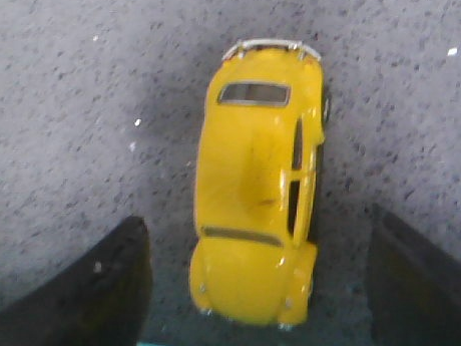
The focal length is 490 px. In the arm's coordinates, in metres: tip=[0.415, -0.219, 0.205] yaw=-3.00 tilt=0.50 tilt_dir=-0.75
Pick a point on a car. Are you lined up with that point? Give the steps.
Car: pixel (268, 100)
Where the gripper would land: (302, 233)
Error right in the picture ≈ -0.012 m
Error up in the picture ≈ 0.046 m
Picture right, in the arm's axes = (cos(yaw), sin(yaw)) = (cos(-3.00), sin(-3.00)) = (-0.990, -0.141)
Picture up, in the arm's axes = (-sin(yaw), cos(yaw)) = (0.141, -0.990)
Move = error right × picture right + error up × picture up = -0.012 × (-0.990, -0.141) + 0.046 × (0.141, -0.990) = (0.018, -0.044) m
Target = tip + move = (0.415, -0.219) + (0.018, -0.044) = (0.433, -0.263) m
Distance to move = √(0.018² + (-0.044)²) = 0.048 m
Lined up (within 0.02 m)? 0.048 ≥ 0.02, so no
